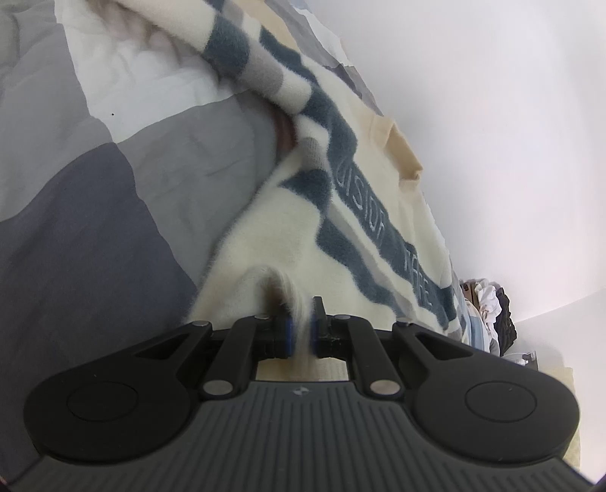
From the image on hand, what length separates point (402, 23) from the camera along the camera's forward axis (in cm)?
79.9

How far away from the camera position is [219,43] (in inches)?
6.29

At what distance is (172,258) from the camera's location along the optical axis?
138 millimetres

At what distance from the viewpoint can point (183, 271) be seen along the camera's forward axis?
0.463 ft

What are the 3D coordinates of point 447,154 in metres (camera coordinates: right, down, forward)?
(0.613, -0.361, 1.043)

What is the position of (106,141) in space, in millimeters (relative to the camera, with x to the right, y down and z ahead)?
(-99, -51, 114)

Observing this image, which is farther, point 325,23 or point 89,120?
point 325,23

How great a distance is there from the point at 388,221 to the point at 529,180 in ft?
3.543

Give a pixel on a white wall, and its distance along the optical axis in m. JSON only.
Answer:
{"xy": [511, 151], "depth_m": 0.919}

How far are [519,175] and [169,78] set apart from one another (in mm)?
1332

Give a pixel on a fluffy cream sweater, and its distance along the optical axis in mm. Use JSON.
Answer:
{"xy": [288, 227], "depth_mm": 187}

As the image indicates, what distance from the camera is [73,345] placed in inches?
3.33

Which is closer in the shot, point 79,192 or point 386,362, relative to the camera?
point 386,362

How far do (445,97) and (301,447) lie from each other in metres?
1.205

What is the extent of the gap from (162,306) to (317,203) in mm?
128

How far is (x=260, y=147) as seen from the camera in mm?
216

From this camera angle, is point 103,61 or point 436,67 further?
point 436,67

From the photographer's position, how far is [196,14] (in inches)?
5.54

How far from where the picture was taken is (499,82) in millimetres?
786
